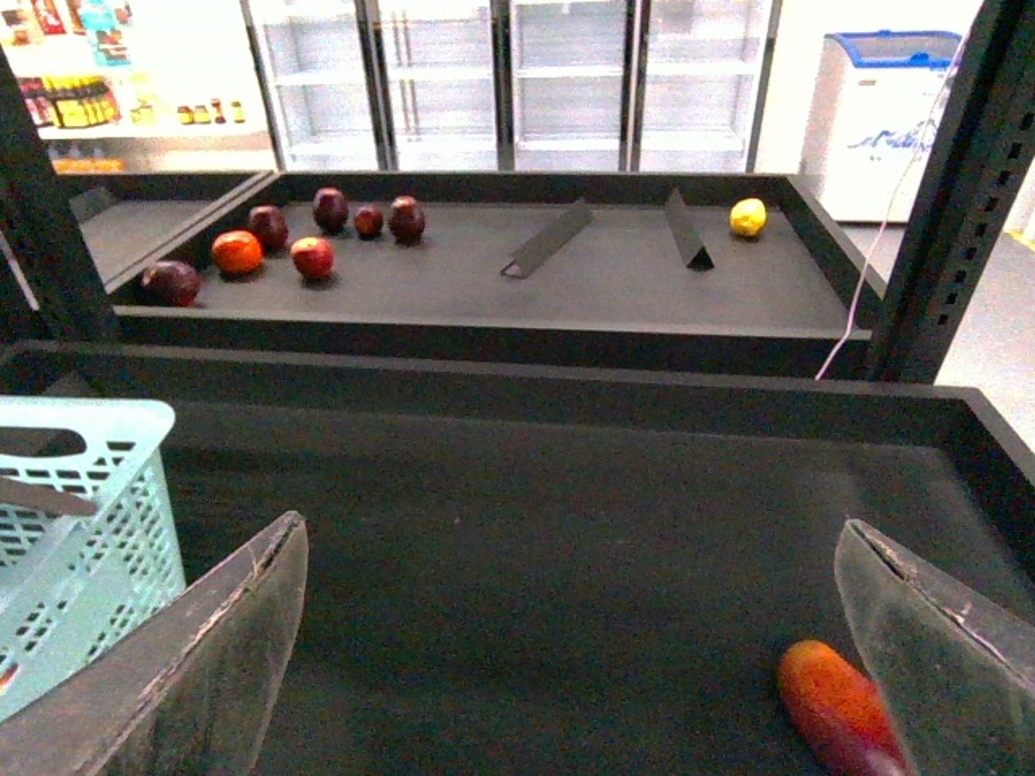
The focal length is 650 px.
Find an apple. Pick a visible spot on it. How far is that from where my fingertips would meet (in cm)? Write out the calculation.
Where the fingertips would meet: pixel (568, 540), depth ~ 10.0 cm
Apple: pixel (311, 254), depth ~ 108.0 cm
Forward = object depth - fingertip depth = 108.0 - 10.0 = 98.0 cm
Right of the fingertips ~ -35.5 cm
Down from the fingertips ~ -26.0 cm
Straight-line distance = sqrt(forward**2 + right**2 + down**2) = sqrt(98.0**2 + (-35.5)**2 + (-26.0)**2) = 107.4 cm
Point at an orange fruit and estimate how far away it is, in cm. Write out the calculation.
Location: (235, 249)
Edge pixels: (212, 252), (262, 252)
Span in the image = 262 - 212 = 50 px
Actual span ~ 8.3 cm
Distance from the camera = focal length * actual span / span in the image = 650 * 8.3 / 50 = 107.9 cm
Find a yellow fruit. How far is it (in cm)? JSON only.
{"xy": [749, 210], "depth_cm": 119.7}
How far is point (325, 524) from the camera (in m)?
0.640
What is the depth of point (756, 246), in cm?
118.1
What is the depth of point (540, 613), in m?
0.552
